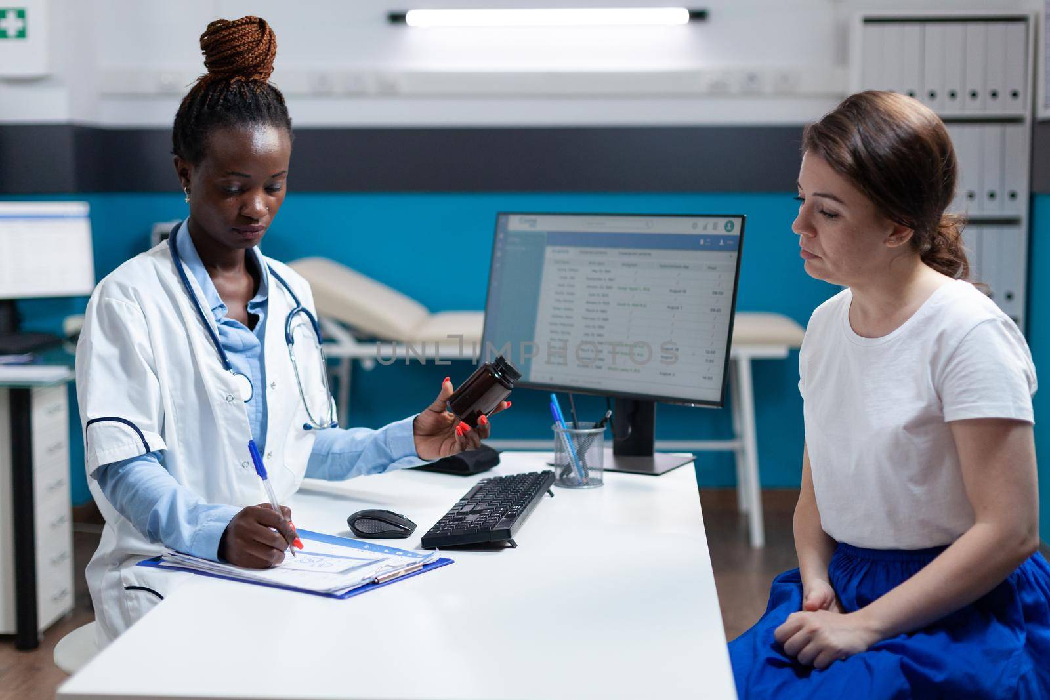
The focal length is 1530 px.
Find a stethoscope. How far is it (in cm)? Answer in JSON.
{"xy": [288, 341], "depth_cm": 202.6}
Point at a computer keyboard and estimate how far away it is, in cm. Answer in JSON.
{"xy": [491, 511], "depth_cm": 191.1}
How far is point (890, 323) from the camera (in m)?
1.798
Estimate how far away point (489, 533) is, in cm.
182.3
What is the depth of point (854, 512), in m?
1.808
